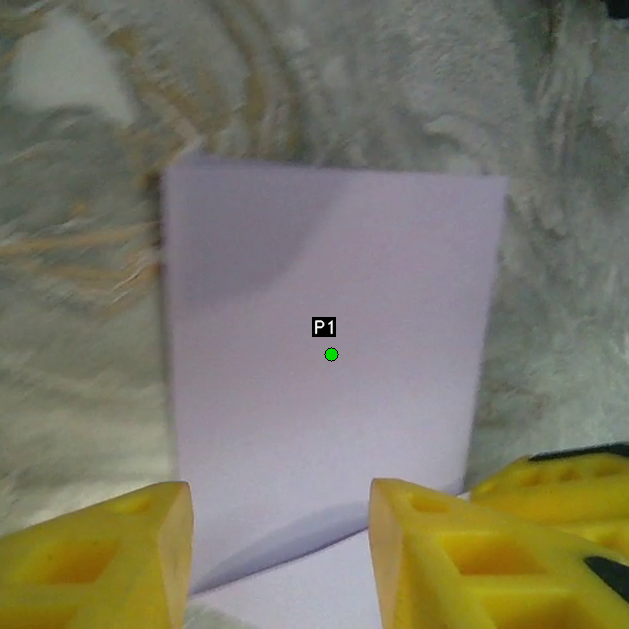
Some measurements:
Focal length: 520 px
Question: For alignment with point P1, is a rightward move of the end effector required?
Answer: Yes.

